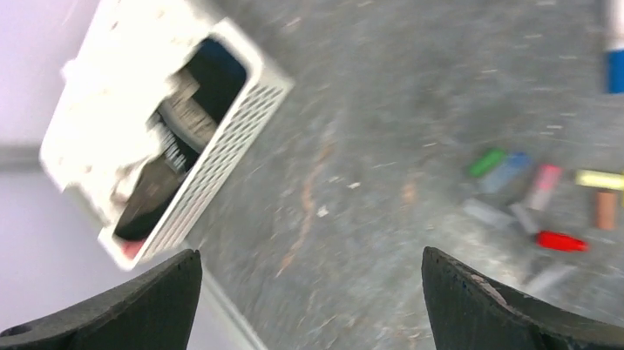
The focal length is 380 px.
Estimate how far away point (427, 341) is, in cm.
38.5
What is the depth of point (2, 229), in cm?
44.2
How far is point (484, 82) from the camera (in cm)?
33.0
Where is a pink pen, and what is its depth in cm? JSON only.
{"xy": [549, 172], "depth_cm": 31.3}
